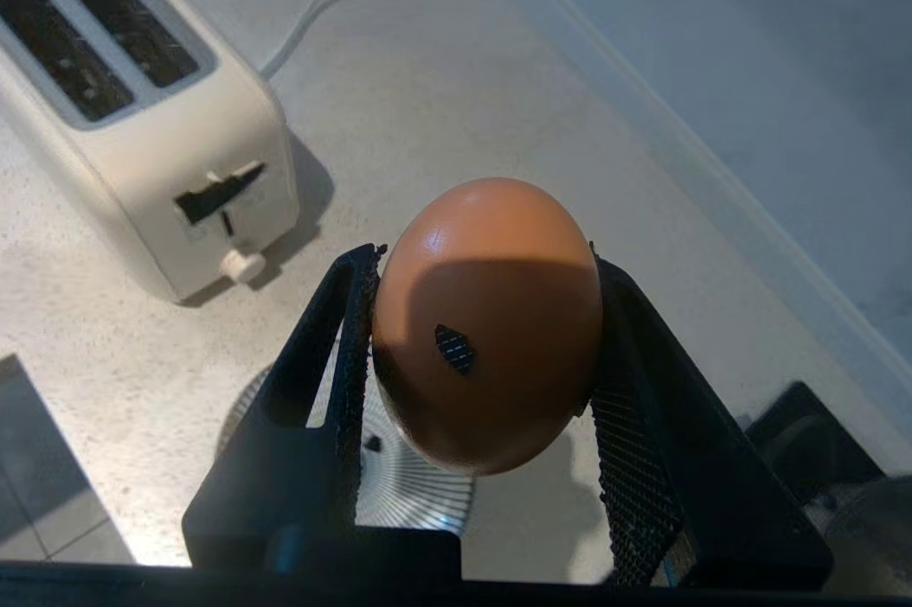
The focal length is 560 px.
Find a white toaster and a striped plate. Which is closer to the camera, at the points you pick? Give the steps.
White toaster: at (128, 132), depth ≈ 30.3 cm
Striped plate: at (388, 487), depth ≈ 41.0 cm
Depths: 30.3 < 41.0
Closer to the camera: white toaster
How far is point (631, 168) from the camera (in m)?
0.56
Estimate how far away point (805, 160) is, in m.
0.46
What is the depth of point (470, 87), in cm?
56.3
